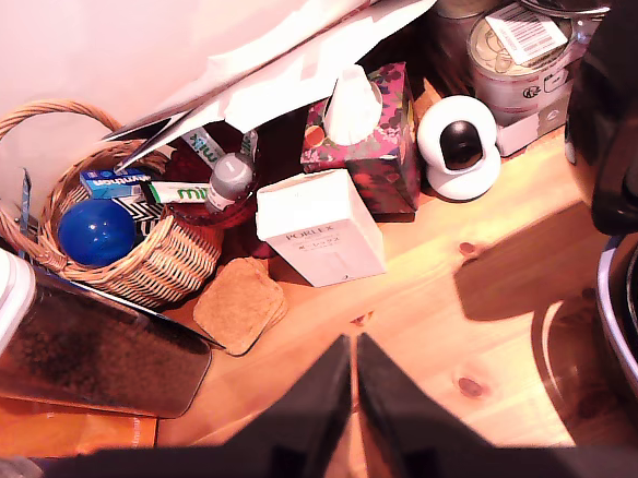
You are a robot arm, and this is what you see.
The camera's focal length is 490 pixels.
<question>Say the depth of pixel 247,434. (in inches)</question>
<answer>3.3 in</answer>
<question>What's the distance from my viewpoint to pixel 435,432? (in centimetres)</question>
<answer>8.2 cm</answer>
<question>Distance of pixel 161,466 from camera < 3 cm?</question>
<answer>No</answer>
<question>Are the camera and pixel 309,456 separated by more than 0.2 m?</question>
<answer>No</answer>
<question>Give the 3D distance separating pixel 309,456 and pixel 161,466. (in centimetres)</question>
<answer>2.7 cm</answer>
